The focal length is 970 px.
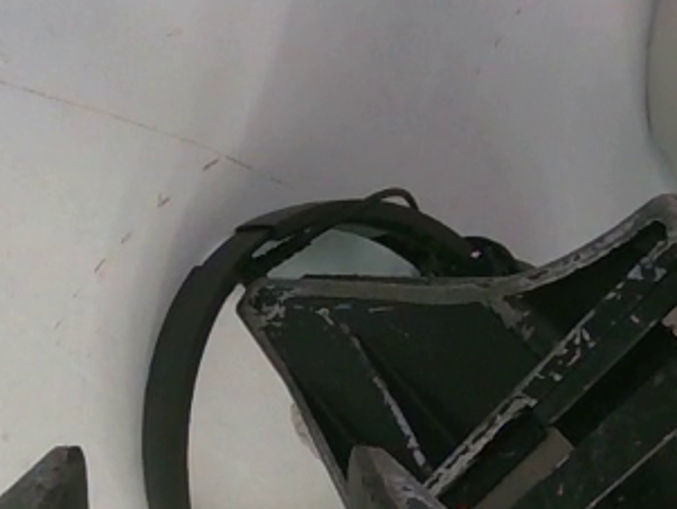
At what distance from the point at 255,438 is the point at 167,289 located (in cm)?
5.7

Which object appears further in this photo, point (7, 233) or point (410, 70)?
point (410, 70)

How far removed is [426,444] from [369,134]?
0.417ft

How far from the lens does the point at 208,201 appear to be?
0.931ft

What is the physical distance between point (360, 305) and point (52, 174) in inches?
3.48

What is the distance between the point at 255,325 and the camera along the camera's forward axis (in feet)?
0.84

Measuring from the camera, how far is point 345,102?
1.036 ft

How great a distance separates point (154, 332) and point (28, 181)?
56 millimetres

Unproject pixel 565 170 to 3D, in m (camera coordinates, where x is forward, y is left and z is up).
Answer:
(0.388, -0.086, 0.031)

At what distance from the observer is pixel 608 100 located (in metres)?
0.40

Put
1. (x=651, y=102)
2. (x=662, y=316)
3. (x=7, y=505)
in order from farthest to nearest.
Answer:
(x=651, y=102) → (x=662, y=316) → (x=7, y=505)

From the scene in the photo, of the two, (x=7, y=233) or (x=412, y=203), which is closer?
(x=7, y=233)

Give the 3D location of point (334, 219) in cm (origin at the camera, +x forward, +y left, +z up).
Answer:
(28.7, 0.2, 1.0)

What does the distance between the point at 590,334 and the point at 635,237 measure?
0.02 metres

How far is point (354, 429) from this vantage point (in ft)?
0.79

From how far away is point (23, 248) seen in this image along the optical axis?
24.7 centimetres

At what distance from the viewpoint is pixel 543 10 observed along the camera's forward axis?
374mm

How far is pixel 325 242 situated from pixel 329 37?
0.208 ft

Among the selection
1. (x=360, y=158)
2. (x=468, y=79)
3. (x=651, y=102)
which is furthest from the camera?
(x=651, y=102)

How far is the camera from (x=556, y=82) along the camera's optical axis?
1.251 feet

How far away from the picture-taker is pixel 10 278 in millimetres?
245

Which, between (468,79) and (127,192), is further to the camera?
(468,79)

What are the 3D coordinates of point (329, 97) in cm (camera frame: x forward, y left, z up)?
(31.1, 0.4, 4.8)
